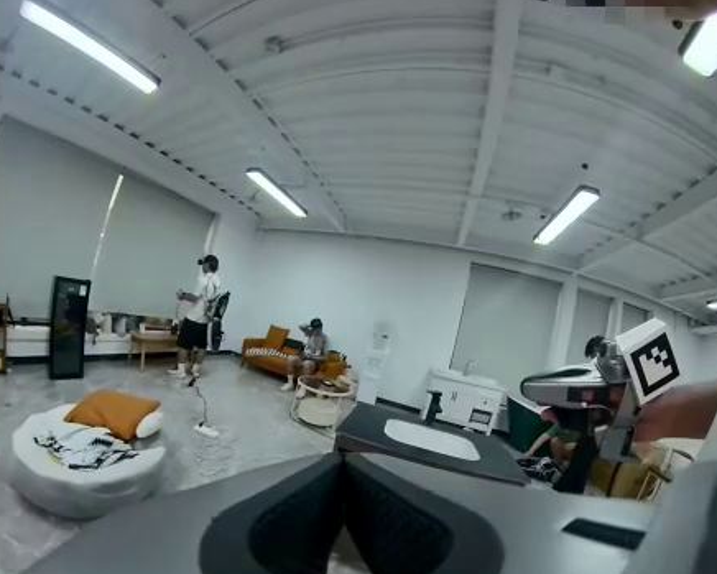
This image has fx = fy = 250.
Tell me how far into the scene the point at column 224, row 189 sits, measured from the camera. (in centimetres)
around 380.9 centimetres
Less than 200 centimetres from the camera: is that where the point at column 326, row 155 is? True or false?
false
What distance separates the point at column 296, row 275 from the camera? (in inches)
around 174.1 inches
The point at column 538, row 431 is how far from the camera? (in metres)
around 2.254 metres
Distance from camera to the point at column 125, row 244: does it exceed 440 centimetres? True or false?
false
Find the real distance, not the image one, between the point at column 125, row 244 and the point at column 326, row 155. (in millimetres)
around 2849 millimetres
